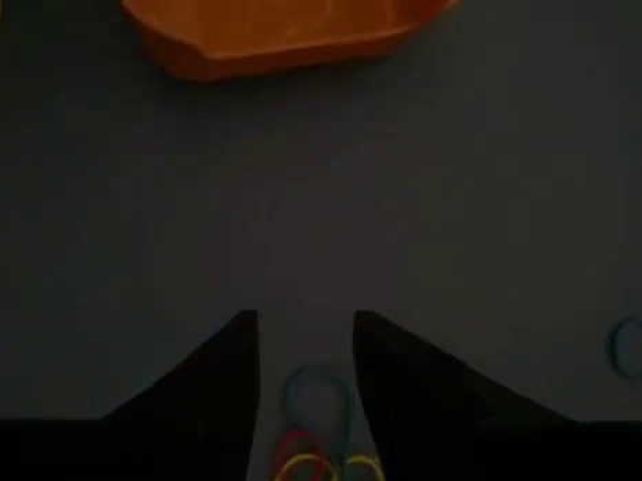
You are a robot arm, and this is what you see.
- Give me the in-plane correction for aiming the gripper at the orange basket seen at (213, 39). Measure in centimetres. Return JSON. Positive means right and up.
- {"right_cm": -3.9, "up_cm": 7.7}
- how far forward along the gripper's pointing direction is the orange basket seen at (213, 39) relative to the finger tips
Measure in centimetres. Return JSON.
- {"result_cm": 15.6}
